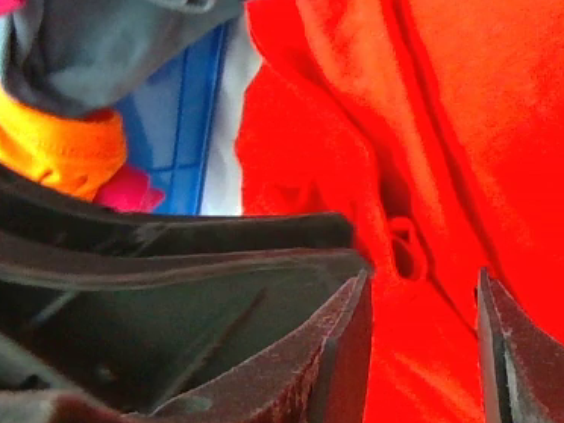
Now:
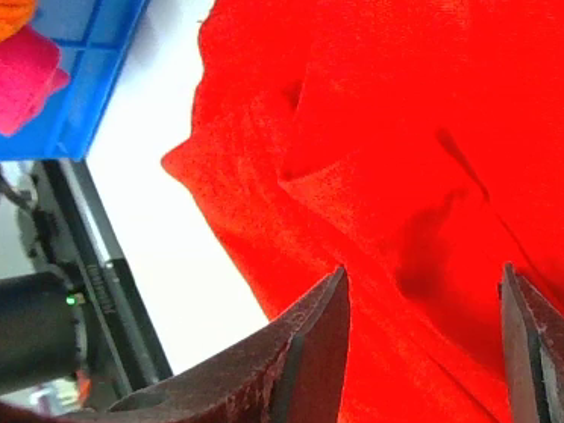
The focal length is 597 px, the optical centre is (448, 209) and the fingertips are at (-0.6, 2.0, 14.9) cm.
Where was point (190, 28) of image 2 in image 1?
[233, 144]
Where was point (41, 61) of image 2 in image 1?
[138, 188]
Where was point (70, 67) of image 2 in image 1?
[168, 185]
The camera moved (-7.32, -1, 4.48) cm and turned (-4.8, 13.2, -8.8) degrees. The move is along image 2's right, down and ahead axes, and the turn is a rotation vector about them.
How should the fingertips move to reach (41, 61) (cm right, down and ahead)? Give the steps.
Same point in image 1: (138, 188)
Lens distortion: small
Without the rotation = (138, 188) rotated by (4.8, -13.2, 8.8) degrees = (-56, 62)
Disparity in x = -56 − 41 = -97 px
Pixels from centre = -56 − 448 = -504 px
Depth = (focal length × move right − pixels from centre × move ahead) ÷ disparity = (597 × (-7.32) − (-504) × 4.48) ÷ (-97) = (-4370.04 − (-2257.92)) ÷ (-97) = -2112.12 ÷ (-97) = 21.8 cm
Right of the camera ≈ -15.1 cm
Down from the camera ≈ -5.5 cm
From the fingertips = (right, down, depth) − fingertips = (-15.1, -5.5, 21.8) − (-0.6, 2.0, 14.9) = (-14.5, -7.5, 6.9) cm
Between the fingers? no
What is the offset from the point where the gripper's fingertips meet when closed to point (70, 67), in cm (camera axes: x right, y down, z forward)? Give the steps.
Same point in image 1: (168, 185)
Lens distortion: small
Without the rotation = (168, 185) rotated by (4.8, -13.2, 8.8) degrees = (-15, 65)
Disparity in x = -15 − 70 = -85 px
Pixels from centre = -15 − 448 = -463 px
Depth = (focal length × move right − pixels from centre × move ahead) ÷ disparity = (597 × (-7.32) − (-463) × 4.48) ÷ (-85) = (-4370.04 − (-2074.24)) ÷ (-85) = -2295.8 ÷ (-85) = 27.0 cm
Right of the camera ≈ -17.3 cm
Down from the camera ≈ -6.5 cm
From the fingertips = (right, down, depth) − fingertips = (-17.3, -6.5, 27.0) − (-0.6, 2.0, 14.9) = (-16.7, -8.5, 12.1) cm
Between the fingers? no
